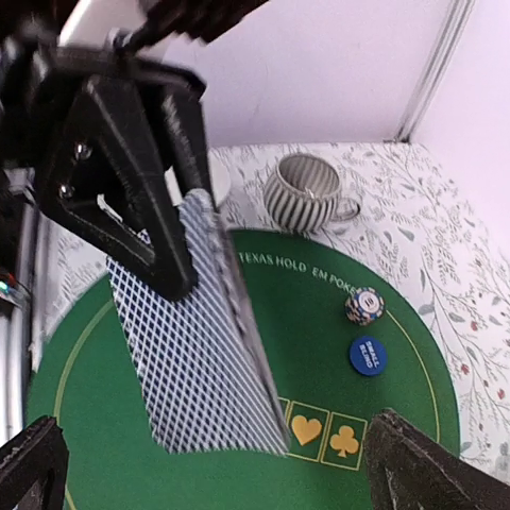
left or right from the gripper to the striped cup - right
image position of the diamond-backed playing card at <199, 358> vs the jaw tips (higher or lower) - higher
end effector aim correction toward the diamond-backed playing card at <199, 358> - left 0.2 inches / up 0.1 inches
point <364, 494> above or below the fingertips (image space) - below
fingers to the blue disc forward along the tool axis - 9.0 inches
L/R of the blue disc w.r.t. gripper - right
